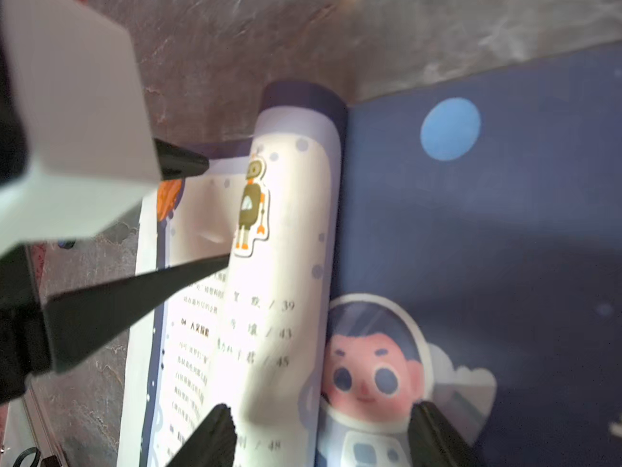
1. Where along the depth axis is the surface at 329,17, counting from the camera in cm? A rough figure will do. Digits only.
14
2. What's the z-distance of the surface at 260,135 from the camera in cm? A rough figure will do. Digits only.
14
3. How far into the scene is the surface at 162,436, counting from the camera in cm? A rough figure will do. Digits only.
20
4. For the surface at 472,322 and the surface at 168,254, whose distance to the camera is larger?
surface at 168,254
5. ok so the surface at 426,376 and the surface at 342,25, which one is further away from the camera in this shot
surface at 342,25
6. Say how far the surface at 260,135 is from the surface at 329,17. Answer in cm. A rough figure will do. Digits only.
6
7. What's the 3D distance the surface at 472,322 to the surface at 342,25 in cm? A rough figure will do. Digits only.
12
